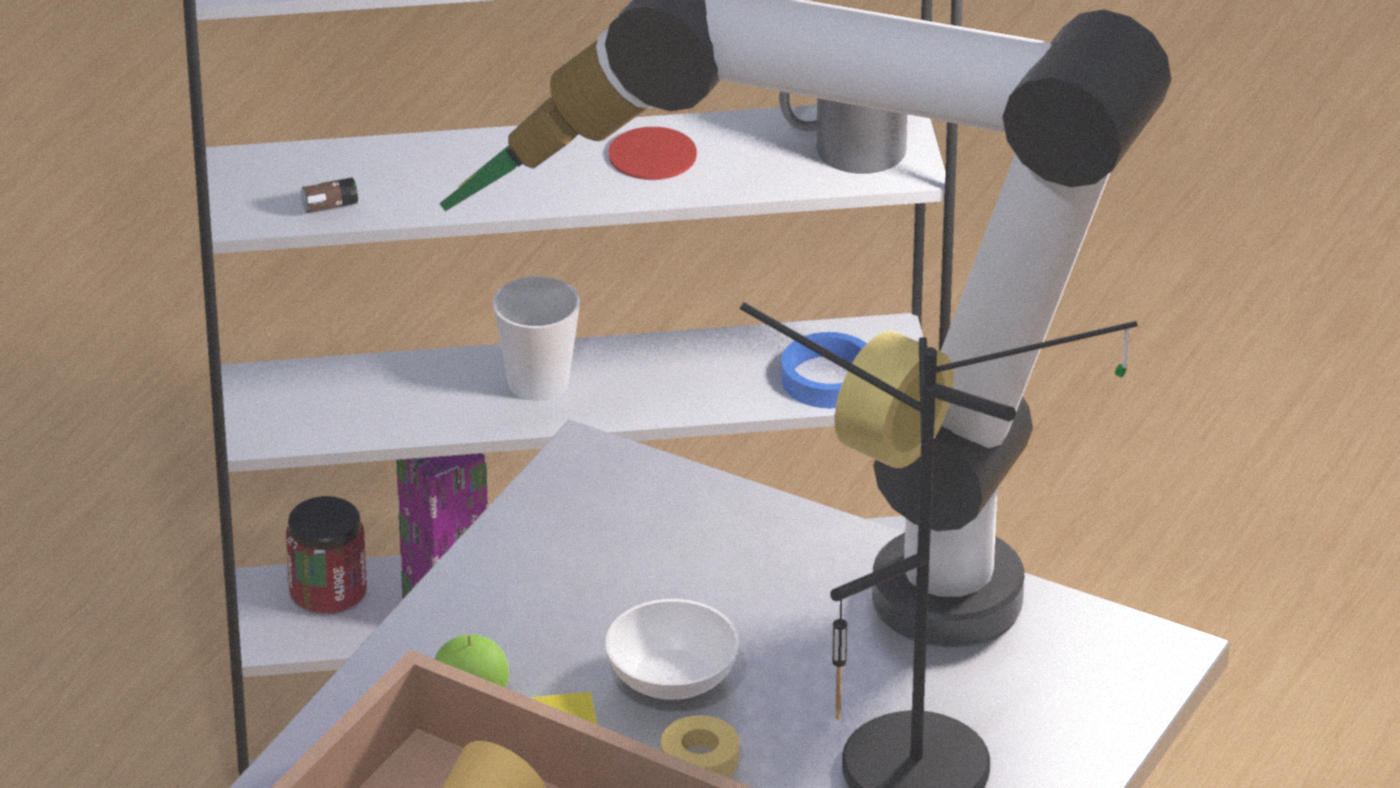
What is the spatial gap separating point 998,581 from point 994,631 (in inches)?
1.77

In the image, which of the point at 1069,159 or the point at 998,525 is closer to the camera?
the point at 1069,159

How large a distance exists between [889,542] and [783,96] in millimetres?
619

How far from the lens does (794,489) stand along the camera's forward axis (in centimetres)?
586.6

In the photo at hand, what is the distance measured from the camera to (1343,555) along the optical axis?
5.77 meters

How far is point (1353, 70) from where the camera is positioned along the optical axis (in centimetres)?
654.8

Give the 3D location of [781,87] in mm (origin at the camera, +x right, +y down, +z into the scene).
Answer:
(68, -255, 4270)

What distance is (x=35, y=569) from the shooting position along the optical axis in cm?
575.0

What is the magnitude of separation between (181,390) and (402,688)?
5.783ft

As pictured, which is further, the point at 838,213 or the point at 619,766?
the point at 838,213

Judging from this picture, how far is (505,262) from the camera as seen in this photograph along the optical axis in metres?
6.21

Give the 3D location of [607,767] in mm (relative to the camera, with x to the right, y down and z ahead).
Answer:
(-77, 309, 4248)

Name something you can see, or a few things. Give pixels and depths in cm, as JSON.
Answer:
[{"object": "bowl", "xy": [672, 648], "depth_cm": 443.5}]

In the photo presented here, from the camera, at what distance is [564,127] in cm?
437.8

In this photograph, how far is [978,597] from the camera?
14.575 feet

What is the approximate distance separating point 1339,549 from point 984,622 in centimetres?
142.9

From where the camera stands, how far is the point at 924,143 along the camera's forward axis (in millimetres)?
4999

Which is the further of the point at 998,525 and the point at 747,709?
the point at 998,525
